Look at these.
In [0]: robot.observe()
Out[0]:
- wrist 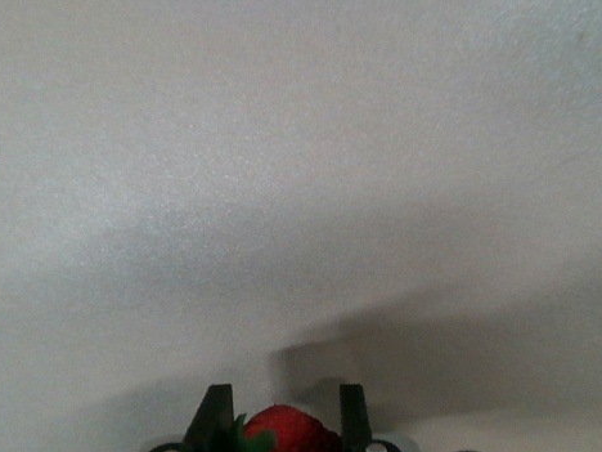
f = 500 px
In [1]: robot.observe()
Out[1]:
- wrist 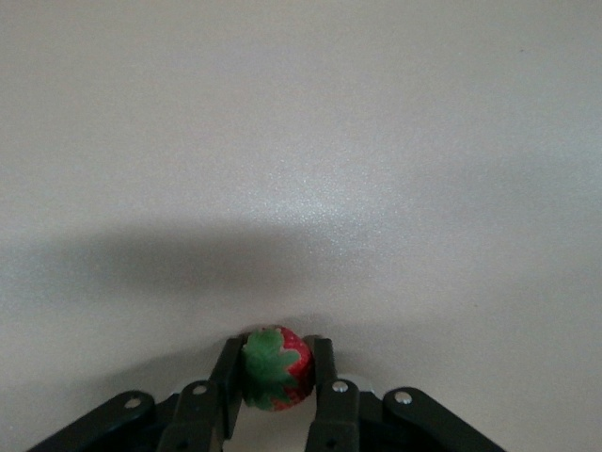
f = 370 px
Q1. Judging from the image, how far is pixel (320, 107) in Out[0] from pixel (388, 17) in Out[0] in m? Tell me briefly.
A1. 0.033m or so.

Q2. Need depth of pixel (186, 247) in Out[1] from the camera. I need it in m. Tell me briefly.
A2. Close to 0.161m.

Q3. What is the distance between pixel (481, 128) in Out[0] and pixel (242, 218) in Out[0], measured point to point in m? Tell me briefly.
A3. Around 0.081m, point to point.

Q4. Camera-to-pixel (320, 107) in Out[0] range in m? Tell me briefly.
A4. About 0.155m.

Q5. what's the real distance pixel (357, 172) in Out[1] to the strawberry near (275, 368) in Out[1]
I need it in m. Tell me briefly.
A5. They're about 0.092m apart.

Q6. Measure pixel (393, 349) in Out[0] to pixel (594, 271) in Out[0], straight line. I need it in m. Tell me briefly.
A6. About 0.065m.

